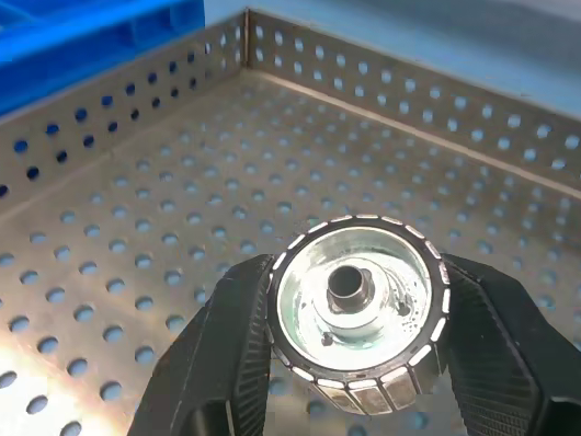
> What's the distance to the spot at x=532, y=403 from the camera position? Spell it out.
six centimetres
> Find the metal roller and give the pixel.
x=356, y=311
